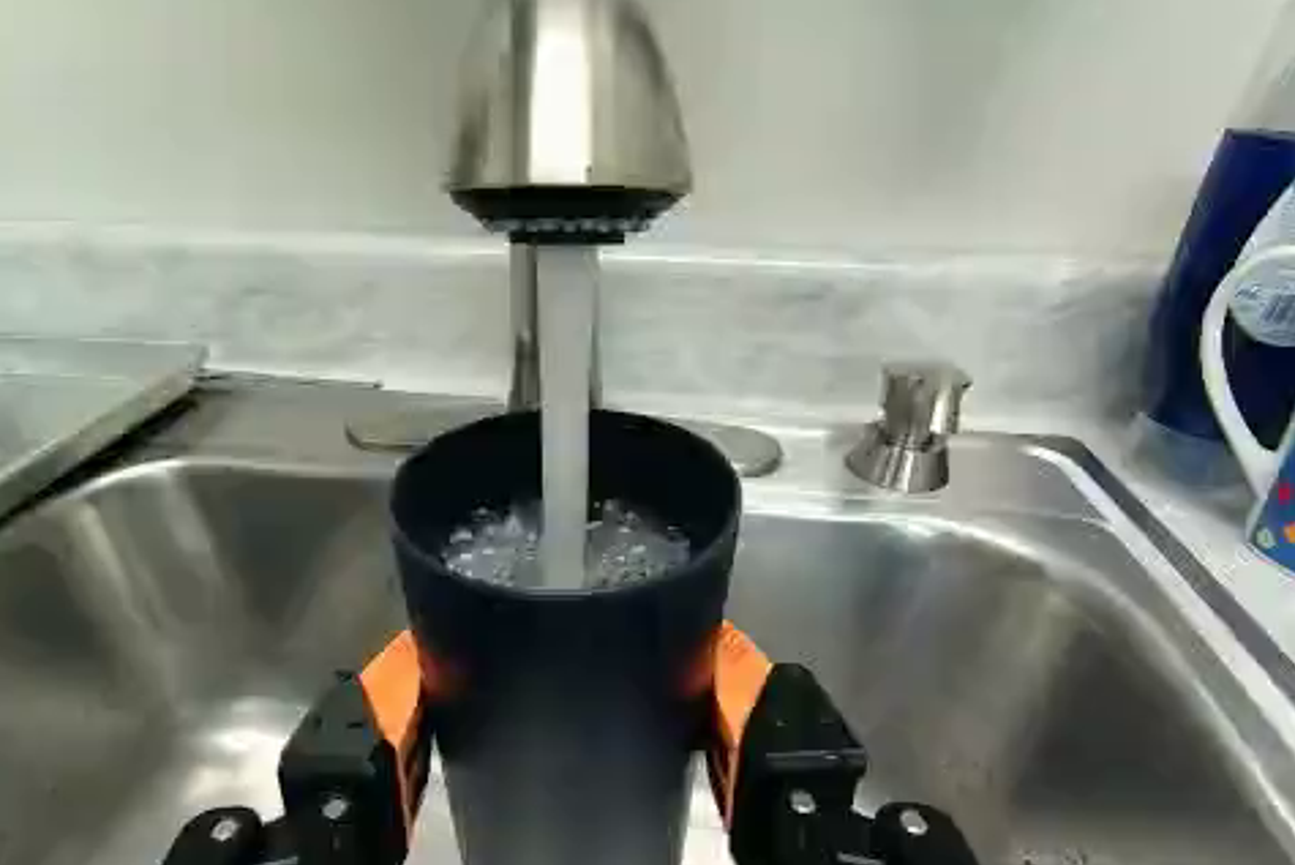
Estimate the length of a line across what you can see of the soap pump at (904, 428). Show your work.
Actual size ≈ 6.6 cm
Edges: (891, 492), (919, 364)
Size in pixels = sqrt((919 - 891)^2 + (492 - 364)^2) = 131 px
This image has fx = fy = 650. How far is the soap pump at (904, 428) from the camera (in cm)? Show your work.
Depth = focal length * actual size / size in pixels = 650 * 6.6 / 131 = 32.7 cm
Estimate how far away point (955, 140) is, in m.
0.36
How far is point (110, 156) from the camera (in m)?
0.43
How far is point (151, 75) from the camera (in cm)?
40.1
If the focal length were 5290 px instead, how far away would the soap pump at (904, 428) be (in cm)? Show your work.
Depth = focal length * actual size / size in pixels = 5290 * 6.6 / 131 = 266.5 cm
